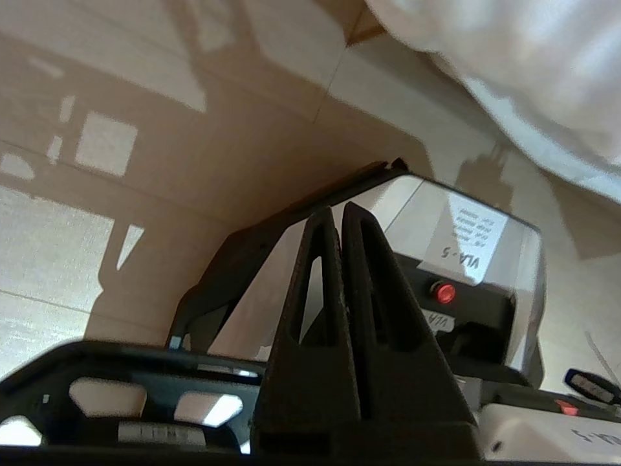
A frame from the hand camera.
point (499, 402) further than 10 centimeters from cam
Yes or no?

yes

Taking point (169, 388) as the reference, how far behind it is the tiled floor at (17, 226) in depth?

38.6 centimeters

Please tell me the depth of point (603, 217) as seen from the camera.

98.2 centimeters

